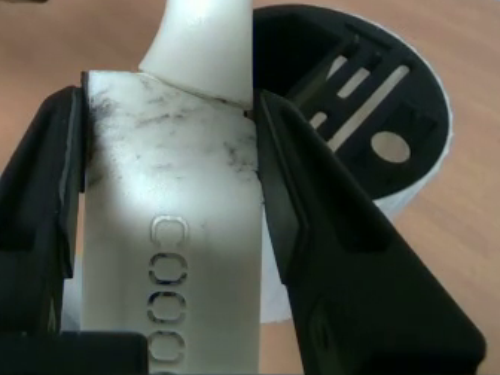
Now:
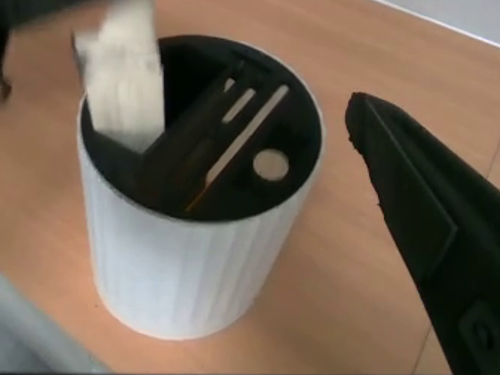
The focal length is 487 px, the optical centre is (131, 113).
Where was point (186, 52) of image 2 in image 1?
[292, 25]
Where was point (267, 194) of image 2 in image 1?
[389, 177]
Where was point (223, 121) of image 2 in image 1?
[339, 96]
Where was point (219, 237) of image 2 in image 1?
hidden
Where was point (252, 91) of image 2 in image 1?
[365, 71]
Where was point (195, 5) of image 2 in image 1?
out of view
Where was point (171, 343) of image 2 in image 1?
hidden
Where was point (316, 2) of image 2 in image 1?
out of view
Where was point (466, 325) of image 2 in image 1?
on the gripper
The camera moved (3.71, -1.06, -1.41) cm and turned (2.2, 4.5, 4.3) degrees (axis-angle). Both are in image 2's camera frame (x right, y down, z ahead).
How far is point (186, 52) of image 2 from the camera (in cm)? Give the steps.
Same point in image 1: (292, 25)
Lens distortion: small
Corrected for the turn = (292, 25) rotated by (-2.2, -4.5, -4.3) degrees = (244, 36)
Parallax in x = 244 - 186 = 58 px
Pixels from centre = 244 - 131 = 113 px
Depth = (focal length × move right - pixels from centre × move ahead) / parallax = (487 × 3.71 - 113 × (-1.41)) / 58 = (1806.77 - (-159.33)) / 58 = 1966.1 / 58 = 33.9 cm
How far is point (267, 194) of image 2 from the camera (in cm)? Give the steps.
Same point in image 1: (389, 177)
Lens distortion: small
Corrected for the turn = (389, 177) rotated by (-2.2, -4.5, -4.3) degrees = (348, 176)
Parallax in x = 348 - 267 = 81 px
Pixels from centre = 348 - 131 = 217 px
Depth = (focal length × move right - pixels from centre × move ahead) / parallax = (487 × 3.71 - 217 × (-1.41)) / 81 = (1806.77 - (-305.97)) / 81 = 2112.74 / 81 = 26.1 cm
